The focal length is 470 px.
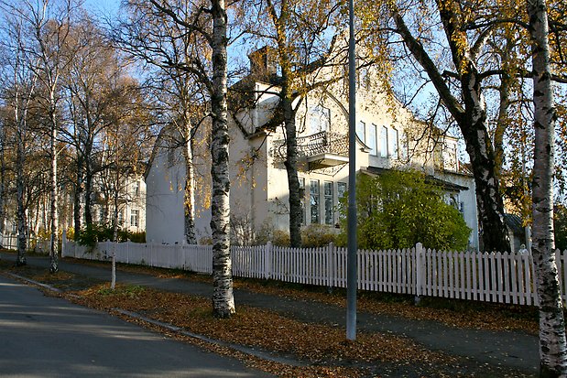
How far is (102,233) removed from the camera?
30203 mm

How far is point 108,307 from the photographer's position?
11672mm

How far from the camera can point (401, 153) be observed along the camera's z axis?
1109 inches

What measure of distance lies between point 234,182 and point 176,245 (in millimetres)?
4884

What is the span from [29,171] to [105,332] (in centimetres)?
3317

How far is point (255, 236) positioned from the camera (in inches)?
848

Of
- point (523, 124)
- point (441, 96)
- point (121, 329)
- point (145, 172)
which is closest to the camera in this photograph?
point (121, 329)

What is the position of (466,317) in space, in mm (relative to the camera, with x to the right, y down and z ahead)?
(3959, 2771, 10102)

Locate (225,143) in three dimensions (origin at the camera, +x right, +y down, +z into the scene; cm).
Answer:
(-123, -98, 999)

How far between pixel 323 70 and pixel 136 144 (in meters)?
9.80

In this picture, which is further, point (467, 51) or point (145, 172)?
point (145, 172)

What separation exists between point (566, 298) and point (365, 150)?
1680 centimetres

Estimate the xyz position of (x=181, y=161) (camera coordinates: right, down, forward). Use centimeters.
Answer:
(-541, -146, 2488)

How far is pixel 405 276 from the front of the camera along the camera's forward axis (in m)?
11.8

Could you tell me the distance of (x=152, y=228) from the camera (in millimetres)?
33281

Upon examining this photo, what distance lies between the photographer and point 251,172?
2341cm

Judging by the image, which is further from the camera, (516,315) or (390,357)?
(516,315)

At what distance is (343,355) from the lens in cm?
700

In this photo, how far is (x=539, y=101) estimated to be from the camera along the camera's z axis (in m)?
5.66

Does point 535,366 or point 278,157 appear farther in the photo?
point 278,157

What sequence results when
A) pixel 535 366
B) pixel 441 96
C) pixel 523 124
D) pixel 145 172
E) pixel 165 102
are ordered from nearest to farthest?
pixel 535 366
pixel 523 124
pixel 441 96
pixel 165 102
pixel 145 172

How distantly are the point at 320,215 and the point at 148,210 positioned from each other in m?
14.3

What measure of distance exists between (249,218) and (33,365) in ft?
54.3
